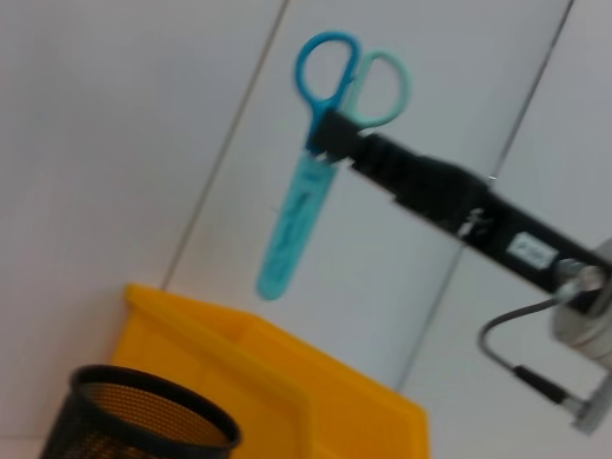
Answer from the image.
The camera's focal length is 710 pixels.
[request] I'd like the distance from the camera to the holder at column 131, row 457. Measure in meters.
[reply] approximately 0.290 metres
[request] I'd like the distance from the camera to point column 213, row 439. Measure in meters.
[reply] approximately 0.351 metres
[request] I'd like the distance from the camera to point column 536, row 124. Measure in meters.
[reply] approximately 0.831 metres
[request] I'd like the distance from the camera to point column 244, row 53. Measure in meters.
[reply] approximately 0.518 metres
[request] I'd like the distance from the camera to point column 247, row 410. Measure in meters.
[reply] approximately 0.422 metres
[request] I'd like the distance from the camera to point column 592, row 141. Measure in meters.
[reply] approximately 0.790 metres
